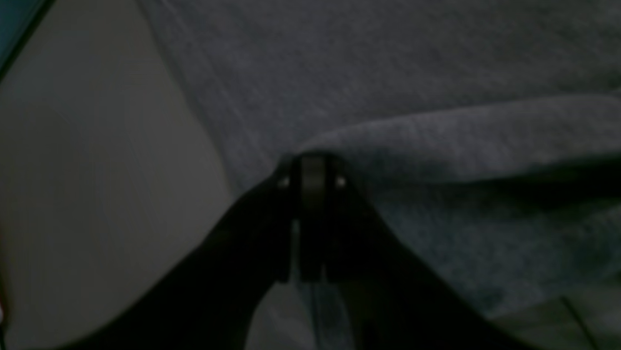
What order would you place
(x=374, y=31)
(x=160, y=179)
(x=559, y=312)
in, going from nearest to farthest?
1. (x=559, y=312)
2. (x=374, y=31)
3. (x=160, y=179)

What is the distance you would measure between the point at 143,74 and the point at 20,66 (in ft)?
0.704

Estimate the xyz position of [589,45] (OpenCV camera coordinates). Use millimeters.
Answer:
(101, -47, 110)

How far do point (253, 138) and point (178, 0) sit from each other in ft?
0.411

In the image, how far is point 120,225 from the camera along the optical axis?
0.220m

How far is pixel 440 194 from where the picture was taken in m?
0.122

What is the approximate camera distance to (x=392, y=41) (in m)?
0.142

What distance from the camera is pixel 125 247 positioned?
0.214 meters

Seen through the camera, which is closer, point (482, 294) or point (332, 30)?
point (482, 294)

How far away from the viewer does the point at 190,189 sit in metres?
0.193

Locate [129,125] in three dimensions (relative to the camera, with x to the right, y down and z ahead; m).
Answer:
(-0.137, -0.037, 0.227)

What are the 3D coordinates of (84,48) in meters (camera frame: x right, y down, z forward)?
(-0.200, -0.112, 0.267)

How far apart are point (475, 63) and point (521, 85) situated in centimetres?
1.9

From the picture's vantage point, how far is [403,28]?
0.141 m

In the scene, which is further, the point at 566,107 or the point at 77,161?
the point at 77,161

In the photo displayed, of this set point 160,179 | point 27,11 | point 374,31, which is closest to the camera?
point 374,31

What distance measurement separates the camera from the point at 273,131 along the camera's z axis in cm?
16.6

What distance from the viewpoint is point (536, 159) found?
0.341 ft

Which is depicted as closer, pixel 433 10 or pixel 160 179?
pixel 433 10

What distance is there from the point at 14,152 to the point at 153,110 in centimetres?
21.5

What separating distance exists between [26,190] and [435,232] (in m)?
0.368

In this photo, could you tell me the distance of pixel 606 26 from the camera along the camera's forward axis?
10.8 cm

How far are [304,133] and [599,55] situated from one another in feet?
0.390
